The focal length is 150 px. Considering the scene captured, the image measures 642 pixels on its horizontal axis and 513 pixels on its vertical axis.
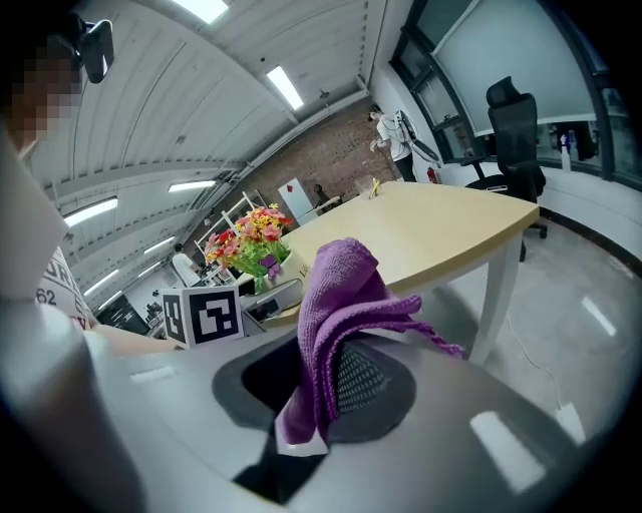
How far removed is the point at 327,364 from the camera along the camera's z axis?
0.089 m

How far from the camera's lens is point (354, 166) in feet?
11.627

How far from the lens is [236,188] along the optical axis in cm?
439.2

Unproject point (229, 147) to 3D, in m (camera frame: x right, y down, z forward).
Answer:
(-2.019, -2.446, 2.809)

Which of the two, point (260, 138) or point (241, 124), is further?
point (260, 138)

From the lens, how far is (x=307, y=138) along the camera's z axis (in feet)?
11.295

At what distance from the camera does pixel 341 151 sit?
3.443m

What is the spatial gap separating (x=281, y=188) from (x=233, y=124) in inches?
70.74

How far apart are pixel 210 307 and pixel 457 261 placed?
0.328 metres

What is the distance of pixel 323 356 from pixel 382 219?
1.407ft

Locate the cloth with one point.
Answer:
[342,302]

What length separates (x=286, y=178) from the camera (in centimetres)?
402.4

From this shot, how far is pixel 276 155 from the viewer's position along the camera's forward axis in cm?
378.3

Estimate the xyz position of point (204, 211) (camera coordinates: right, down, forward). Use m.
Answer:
(-3.835, -1.409, 4.402)

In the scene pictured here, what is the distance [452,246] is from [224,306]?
32.7 cm

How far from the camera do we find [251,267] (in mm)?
255

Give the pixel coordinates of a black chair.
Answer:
(518, 130)

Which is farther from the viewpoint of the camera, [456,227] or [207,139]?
[207,139]

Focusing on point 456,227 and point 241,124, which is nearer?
point 456,227
